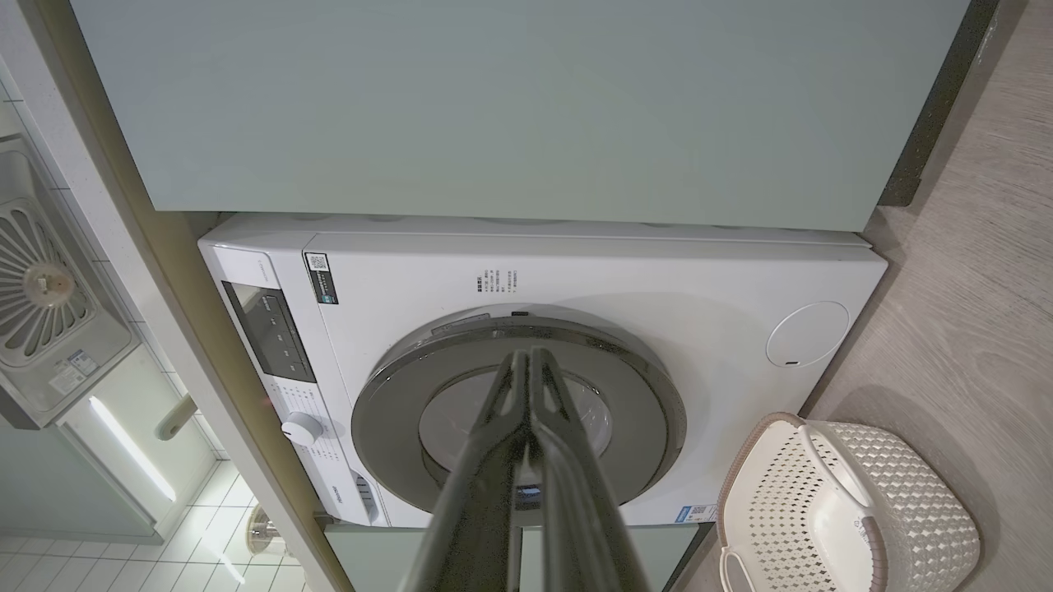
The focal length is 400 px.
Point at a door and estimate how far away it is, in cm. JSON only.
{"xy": [387, 427], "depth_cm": 58.0}
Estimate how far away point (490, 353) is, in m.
0.493
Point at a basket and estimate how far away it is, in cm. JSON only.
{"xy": [905, 494], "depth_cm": 39.2}
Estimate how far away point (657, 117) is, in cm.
38.1
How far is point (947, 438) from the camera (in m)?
0.426
